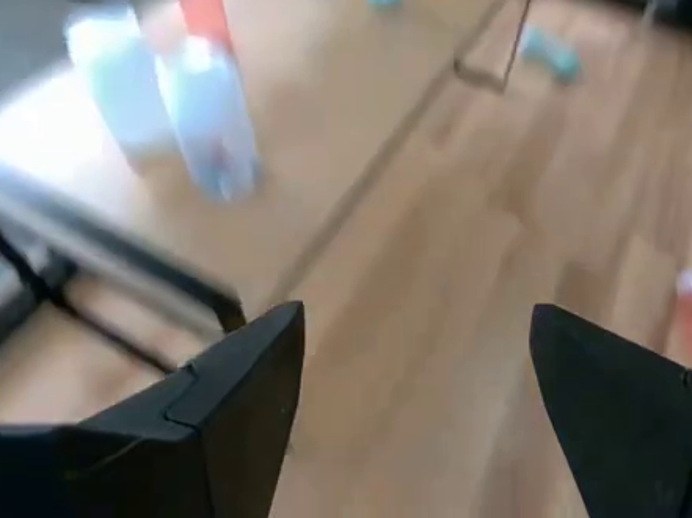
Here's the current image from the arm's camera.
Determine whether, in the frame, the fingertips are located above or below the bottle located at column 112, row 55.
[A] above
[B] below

[B]

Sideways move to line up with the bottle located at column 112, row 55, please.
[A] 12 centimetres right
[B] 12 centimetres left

[B]

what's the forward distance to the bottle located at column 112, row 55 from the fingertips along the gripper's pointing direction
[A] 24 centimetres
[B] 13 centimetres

[B]

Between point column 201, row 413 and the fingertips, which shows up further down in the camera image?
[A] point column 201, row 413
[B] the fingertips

[A]

